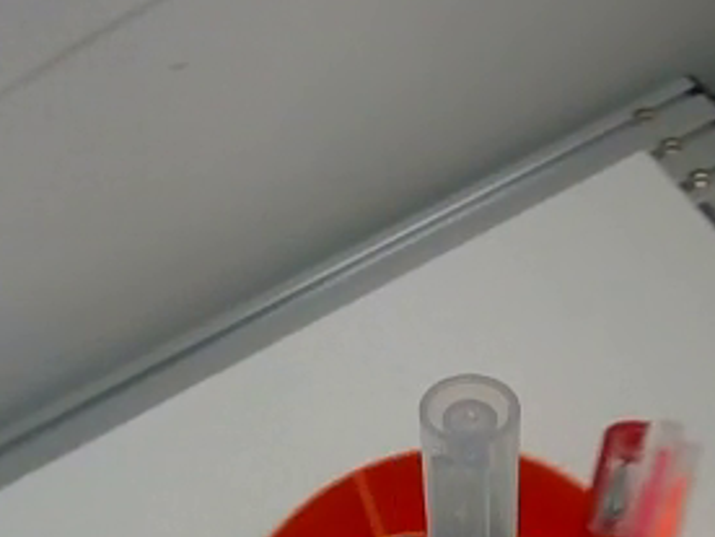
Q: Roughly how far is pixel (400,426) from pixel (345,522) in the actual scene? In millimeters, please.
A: about 125 mm
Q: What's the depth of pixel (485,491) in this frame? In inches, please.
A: about 4.6 in
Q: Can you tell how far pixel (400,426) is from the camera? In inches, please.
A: about 18.4 in
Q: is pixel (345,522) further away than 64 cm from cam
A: nope
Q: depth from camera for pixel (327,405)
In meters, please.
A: about 0.488 m
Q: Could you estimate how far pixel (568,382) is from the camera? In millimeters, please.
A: about 451 mm
